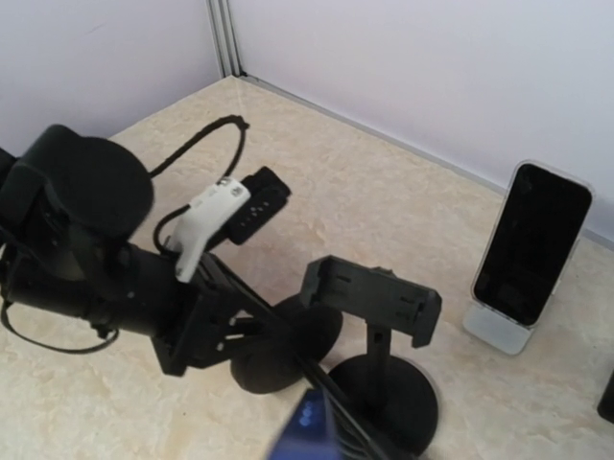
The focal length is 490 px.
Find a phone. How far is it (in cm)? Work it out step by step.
Location: (535, 235)
Endpoints: (488, 245), (562, 273)
Size in the image = √((562 - 488)² + (273 - 245)²) = 79 px
Actual size ≈ 7.2 cm
Depth = focal length · actual size / size in the image = 490 · 7.2 / 79 = 44.7 cm
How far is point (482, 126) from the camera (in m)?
0.63
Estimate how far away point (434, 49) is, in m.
0.62
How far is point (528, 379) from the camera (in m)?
0.43
